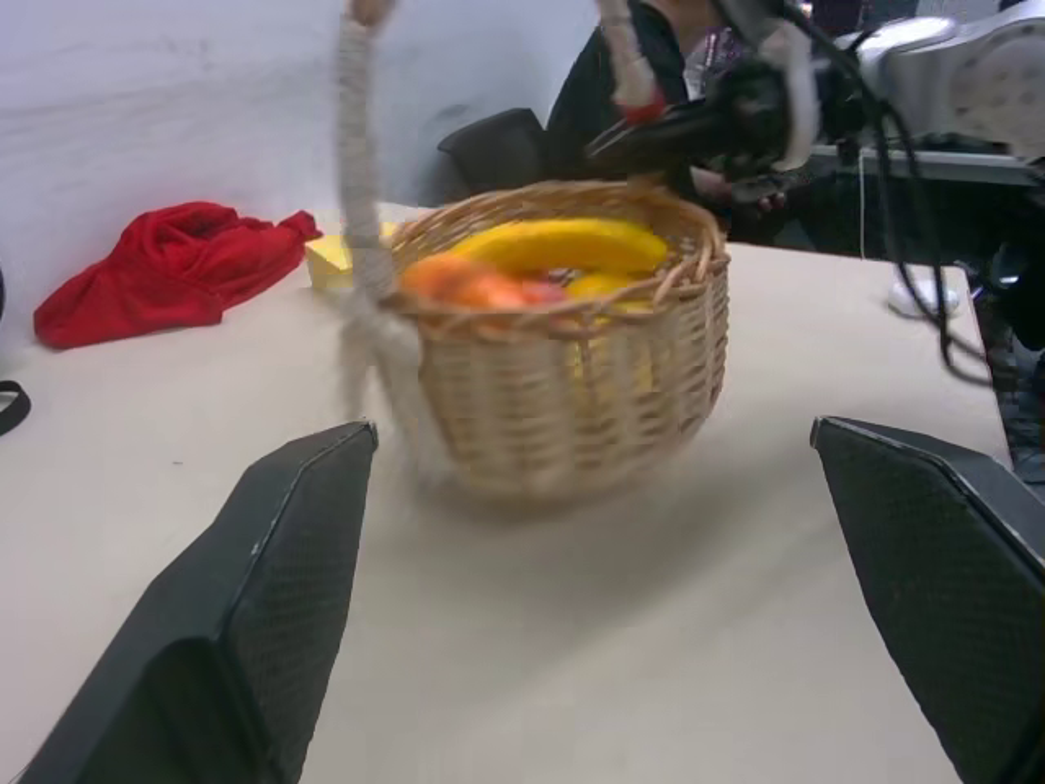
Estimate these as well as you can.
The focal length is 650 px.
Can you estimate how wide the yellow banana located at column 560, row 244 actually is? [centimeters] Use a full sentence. For the yellow banana located at column 560, row 244, the width is 2.7 centimeters.
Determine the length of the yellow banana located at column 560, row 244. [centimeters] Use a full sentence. The maximum extent of the yellow banana located at column 560, row 244 is roughly 11.4 centimeters.
